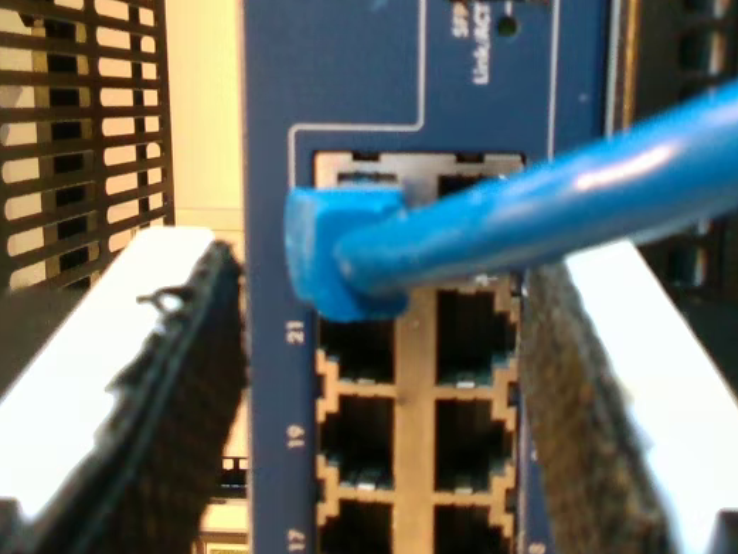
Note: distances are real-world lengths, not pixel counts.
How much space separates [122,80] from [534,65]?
0.380 m

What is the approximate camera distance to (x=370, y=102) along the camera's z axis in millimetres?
105

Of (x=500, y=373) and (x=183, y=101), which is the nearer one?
(x=500, y=373)

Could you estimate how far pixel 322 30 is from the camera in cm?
10.3

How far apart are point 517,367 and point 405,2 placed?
46 millimetres

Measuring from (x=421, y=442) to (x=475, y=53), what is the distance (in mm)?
49

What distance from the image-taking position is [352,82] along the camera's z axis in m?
0.104

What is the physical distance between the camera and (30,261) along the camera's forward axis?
1.169ft

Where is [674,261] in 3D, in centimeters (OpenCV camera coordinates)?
(3.4, -0.2, 9.5)

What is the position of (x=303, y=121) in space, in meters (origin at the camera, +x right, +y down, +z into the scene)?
(-0.008, -0.019, 0.106)

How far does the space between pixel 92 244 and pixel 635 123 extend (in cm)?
36.2

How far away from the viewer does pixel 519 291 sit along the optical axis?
10.7 centimetres

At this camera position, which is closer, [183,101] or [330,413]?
[330,413]

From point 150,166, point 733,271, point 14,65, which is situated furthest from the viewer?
point 150,166

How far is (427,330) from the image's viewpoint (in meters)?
0.109

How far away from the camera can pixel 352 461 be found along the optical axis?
0.386 ft

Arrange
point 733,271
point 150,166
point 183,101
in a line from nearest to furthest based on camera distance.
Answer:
1. point 733,271
2. point 150,166
3. point 183,101

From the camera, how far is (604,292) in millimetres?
80

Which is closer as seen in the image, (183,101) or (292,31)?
(292,31)

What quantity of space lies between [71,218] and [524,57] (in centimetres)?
32.2

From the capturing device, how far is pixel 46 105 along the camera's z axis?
36.9 centimetres

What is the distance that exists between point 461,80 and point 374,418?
0.152 feet

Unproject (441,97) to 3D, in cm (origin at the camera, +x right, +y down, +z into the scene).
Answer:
(0.9, -2.2, 10.4)
